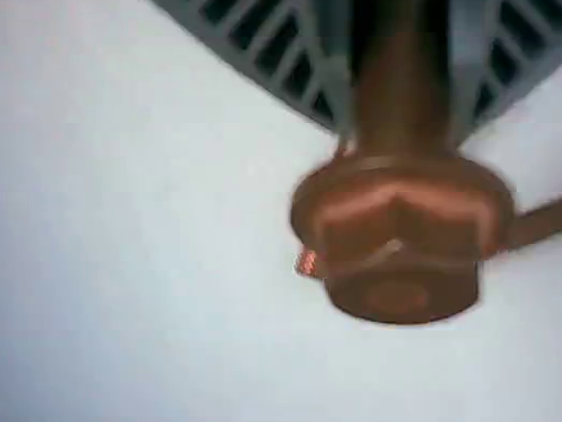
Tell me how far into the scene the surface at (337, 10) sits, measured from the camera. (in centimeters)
7.3
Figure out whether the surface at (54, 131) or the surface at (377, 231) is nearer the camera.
surface at (377, 231)
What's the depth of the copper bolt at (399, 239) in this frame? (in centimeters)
6.8
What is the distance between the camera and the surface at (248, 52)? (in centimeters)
7.5
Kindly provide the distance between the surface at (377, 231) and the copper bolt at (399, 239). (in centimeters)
0.4
